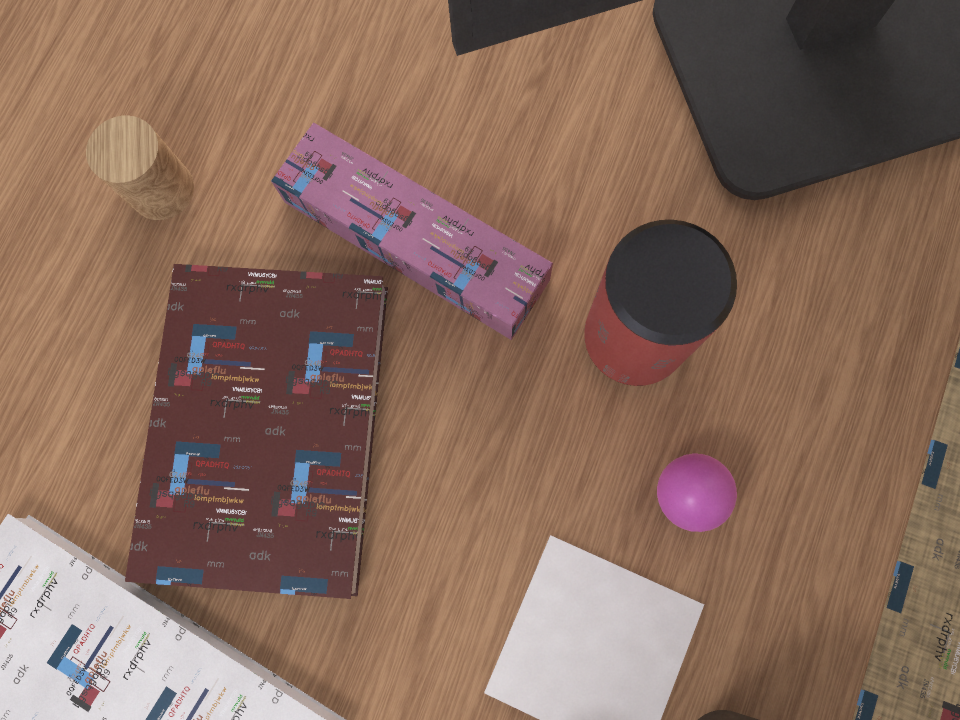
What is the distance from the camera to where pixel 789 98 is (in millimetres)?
559

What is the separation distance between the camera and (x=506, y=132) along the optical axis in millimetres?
570

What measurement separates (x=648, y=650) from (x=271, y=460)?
251 mm

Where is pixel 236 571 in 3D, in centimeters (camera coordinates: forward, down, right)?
(49.1, 12.4, -14.3)

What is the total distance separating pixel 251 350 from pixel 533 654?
9.87 inches

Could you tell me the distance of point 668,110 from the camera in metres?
0.571

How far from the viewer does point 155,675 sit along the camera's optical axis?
481mm

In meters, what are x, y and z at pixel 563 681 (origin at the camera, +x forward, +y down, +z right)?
(0.493, 0.189, 0.049)

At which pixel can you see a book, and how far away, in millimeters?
[261,432], 508 millimeters

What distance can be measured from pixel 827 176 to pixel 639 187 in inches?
4.79

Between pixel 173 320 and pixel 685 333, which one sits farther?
pixel 173 320

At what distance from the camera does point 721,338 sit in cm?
53.6

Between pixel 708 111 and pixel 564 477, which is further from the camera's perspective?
pixel 708 111

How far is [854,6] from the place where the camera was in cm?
53.2

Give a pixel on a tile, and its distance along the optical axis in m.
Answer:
[593,641], 0.497 m

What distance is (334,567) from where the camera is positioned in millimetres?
490

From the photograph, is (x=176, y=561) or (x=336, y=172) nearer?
(x=176, y=561)

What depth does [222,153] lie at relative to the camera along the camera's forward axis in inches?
22.56

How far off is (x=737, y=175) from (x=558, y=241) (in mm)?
124
